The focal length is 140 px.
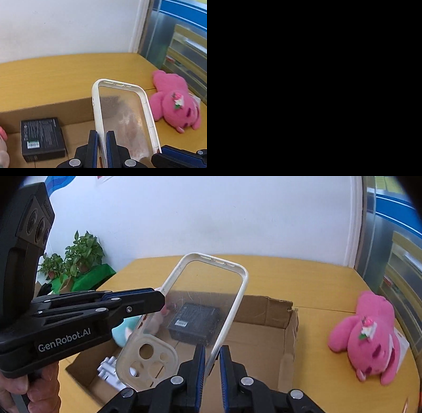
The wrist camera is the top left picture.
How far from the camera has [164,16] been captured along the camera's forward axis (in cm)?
80.4

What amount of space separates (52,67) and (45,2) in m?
0.34

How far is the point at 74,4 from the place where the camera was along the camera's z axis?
66.1 cm

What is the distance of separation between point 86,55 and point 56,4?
1.150 ft

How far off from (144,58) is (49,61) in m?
0.62

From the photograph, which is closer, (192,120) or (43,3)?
(192,120)

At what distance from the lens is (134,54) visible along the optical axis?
97.6 cm

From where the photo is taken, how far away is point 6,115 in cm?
30.3

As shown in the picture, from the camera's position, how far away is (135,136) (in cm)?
15.4

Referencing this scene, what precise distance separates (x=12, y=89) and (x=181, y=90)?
2.140ft

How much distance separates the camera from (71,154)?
319 millimetres

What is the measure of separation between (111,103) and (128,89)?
3.2 cm

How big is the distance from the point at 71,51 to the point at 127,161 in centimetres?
80.5

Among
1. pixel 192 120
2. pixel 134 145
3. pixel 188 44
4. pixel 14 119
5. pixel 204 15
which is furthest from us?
pixel 188 44

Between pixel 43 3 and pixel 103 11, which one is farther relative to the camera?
pixel 103 11

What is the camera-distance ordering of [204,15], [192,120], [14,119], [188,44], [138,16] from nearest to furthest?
[14,119], [192,120], [204,15], [188,44], [138,16]

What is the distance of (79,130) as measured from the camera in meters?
0.39

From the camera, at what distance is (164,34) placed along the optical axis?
2.780 ft

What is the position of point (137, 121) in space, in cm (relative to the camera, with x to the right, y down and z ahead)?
(4.1, 4.5, 16.4)

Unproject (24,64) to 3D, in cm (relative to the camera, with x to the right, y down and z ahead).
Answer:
(-41.2, -10.9, 66.2)

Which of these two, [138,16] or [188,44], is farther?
[138,16]

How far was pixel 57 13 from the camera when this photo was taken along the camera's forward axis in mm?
652

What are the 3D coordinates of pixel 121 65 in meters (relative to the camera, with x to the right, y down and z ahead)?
(0.097, -0.102, 0.790)
